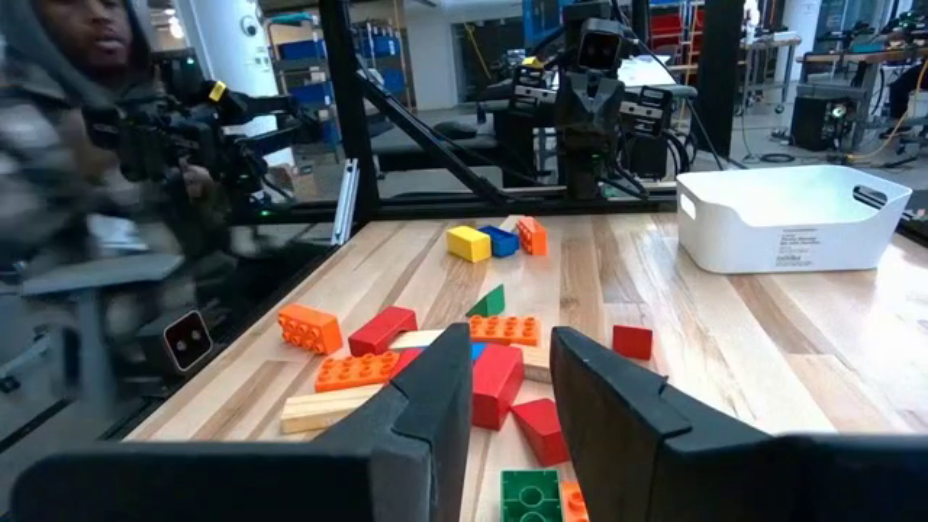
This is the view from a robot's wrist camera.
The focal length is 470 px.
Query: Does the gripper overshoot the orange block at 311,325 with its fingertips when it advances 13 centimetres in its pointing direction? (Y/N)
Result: N
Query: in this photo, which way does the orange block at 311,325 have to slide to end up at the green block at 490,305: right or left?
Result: right
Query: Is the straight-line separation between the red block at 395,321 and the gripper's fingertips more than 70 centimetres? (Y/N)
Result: N
